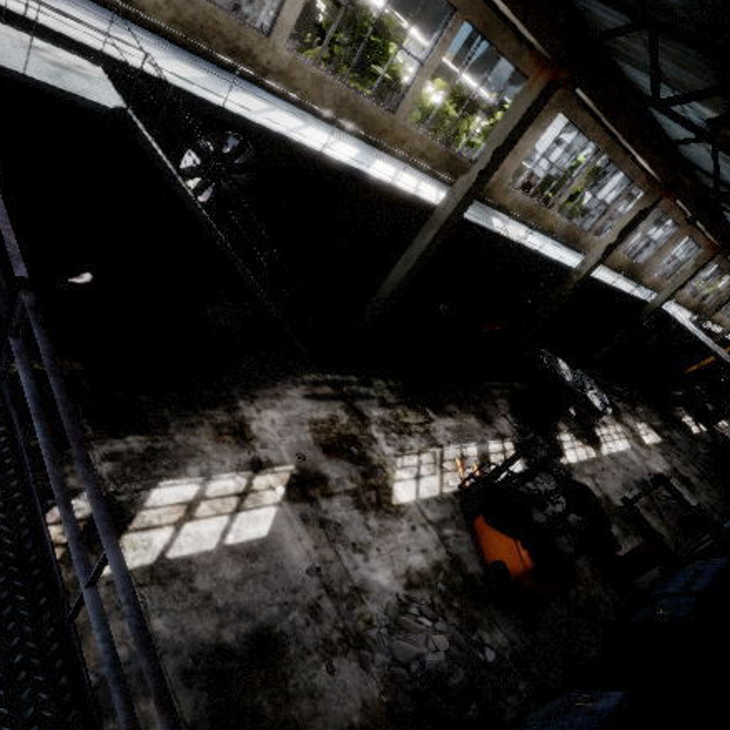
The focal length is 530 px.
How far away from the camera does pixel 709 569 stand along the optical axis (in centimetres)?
1286

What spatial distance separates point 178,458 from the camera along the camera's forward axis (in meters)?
8.28

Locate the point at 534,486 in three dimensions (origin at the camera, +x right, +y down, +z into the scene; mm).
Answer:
(4646, 3417, 14615)

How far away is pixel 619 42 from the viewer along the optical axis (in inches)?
601

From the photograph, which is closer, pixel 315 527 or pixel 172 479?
pixel 172 479

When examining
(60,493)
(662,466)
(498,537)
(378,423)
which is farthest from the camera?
(662,466)

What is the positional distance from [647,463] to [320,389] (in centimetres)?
1639

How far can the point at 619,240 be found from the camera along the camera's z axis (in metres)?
19.5

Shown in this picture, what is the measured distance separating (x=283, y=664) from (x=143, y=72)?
866 cm

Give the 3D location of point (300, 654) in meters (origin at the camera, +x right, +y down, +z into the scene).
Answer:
(-0.89, 3.95, 6.95)

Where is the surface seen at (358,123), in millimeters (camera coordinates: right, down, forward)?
(-196, -6020, 13876)

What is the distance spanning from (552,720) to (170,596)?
5445 mm

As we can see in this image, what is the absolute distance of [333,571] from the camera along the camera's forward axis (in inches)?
329

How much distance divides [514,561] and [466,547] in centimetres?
116

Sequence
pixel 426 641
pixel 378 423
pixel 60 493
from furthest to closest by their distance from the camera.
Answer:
1. pixel 378 423
2. pixel 426 641
3. pixel 60 493

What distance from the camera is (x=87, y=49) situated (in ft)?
24.6

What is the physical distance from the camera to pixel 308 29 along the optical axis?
29.0 meters

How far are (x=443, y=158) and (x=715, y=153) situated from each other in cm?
848

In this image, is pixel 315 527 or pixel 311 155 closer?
pixel 315 527

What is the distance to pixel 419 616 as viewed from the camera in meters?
8.41

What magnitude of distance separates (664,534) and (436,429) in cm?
948

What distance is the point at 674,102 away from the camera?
11.6 metres
